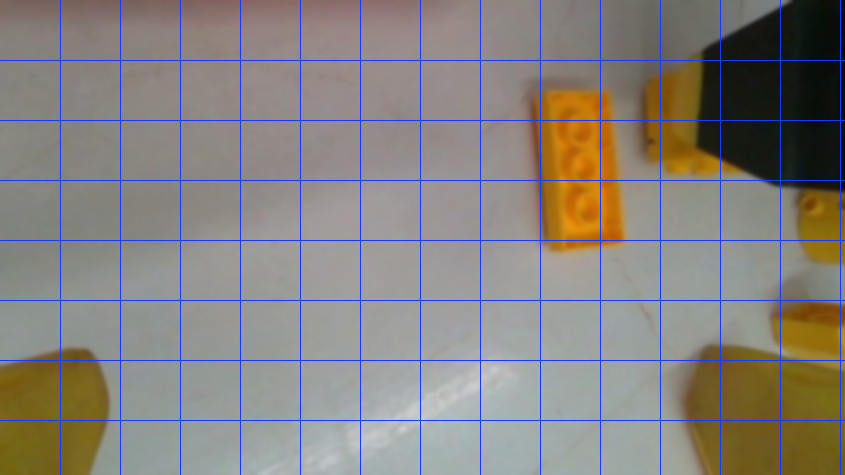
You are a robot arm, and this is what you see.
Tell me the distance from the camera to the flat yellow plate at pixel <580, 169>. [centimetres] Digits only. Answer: 24.2
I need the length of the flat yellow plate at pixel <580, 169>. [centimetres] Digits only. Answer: 6.4
